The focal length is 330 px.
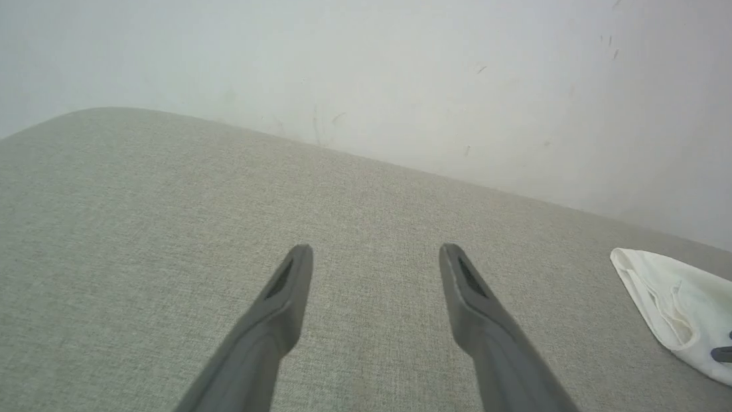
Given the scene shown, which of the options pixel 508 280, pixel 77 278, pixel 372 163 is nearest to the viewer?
pixel 77 278

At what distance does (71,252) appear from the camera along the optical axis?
21.4 cm

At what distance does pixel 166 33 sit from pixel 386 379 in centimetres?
57.4

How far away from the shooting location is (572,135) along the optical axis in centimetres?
52.4

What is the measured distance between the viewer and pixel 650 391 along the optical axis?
0.202 metres

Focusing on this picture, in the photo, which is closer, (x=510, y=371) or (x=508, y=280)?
(x=510, y=371)

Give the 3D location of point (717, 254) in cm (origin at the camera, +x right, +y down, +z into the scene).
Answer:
(49.8, 6.8, 41.3)

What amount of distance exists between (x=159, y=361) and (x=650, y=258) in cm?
43.9

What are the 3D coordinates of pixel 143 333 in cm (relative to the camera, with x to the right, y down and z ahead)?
(-12.0, 6.9, 18.0)

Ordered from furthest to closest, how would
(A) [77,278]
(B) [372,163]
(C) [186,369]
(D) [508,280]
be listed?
(B) [372,163], (D) [508,280], (A) [77,278], (C) [186,369]

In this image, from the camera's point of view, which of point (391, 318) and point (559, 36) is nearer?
point (391, 318)

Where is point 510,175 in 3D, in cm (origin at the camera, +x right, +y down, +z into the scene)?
(26.0, -5.5, 57.8)

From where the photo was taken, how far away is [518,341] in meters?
0.067

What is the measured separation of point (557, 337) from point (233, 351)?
23.6 centimetres

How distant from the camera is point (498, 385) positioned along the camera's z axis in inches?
2.43

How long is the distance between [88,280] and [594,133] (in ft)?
2.137

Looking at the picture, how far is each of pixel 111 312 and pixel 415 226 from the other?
22.5 centimetres

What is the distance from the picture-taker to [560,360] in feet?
0.687

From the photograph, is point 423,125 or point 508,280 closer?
point 508,280

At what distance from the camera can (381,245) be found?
0.886 ft

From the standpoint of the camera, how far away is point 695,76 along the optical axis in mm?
445

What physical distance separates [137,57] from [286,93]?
0.788 feet

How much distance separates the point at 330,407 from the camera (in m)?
0.167
